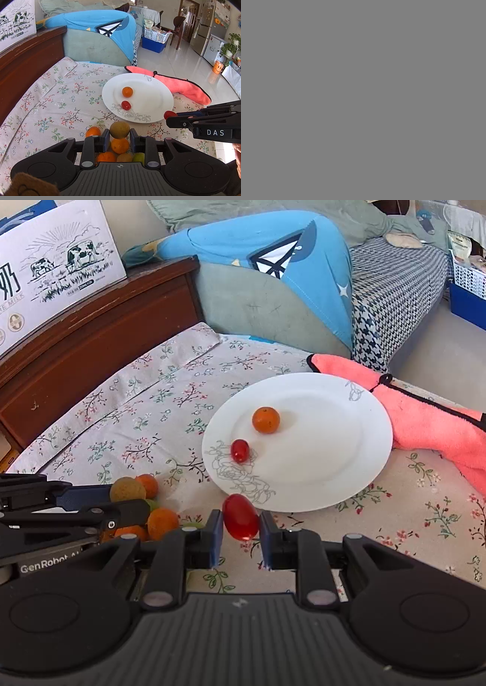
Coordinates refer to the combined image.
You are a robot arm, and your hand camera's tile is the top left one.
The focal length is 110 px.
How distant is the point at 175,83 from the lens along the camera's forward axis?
346 mm

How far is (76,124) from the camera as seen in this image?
240 millimetres

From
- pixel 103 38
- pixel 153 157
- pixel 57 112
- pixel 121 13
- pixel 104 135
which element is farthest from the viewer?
pixel 103 38

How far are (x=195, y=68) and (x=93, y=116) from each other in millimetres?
1904

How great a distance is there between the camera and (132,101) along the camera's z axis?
30.7 centimetres

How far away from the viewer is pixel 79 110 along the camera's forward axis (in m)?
0.267

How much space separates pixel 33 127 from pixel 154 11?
2638 mm

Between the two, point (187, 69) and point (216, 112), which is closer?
point (216, 112)

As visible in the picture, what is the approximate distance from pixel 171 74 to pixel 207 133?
4.104 ft

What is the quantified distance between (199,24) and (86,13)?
3.543 meters

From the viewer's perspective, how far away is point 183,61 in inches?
62.80

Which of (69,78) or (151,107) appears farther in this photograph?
(69,78)

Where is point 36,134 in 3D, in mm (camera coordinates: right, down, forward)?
(-199, 71, 204)

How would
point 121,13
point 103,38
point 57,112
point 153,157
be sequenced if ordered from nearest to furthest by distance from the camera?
point 153,157 < point 57,112 < point 121,13 < point 103,38

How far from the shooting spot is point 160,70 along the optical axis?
1.194 m

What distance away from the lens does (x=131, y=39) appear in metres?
0.389

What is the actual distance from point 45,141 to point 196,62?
99.51 inches

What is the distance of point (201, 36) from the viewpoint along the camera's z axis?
203.9cm

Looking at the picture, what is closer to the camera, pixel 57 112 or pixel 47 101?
pixel 57 112

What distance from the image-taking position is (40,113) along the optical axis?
248mm

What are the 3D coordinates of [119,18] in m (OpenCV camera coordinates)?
(-0.004, -0.322, 0.329)

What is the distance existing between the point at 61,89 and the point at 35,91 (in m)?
0.087

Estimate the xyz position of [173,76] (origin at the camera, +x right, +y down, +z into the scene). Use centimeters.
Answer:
(59.5, -32.0, 114.7)
